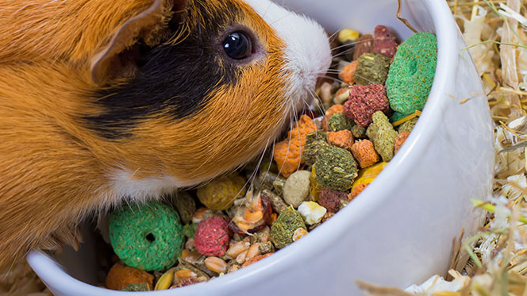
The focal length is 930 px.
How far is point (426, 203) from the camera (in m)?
0.216
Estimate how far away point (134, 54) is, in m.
0.238
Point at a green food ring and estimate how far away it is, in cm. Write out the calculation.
Position in the image: (412, 73)
Opposite edges: (399, 115), (425, 32)
Apparent size = sqrt((425 - 399)^2 + (115 - 32)^2) = 87 px
Actual size ≈ 2.3 cm
Depth = focal length * actual size / apparent size = 930 * 2.3 / 87 = 24.6 cm
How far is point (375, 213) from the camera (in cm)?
20.9
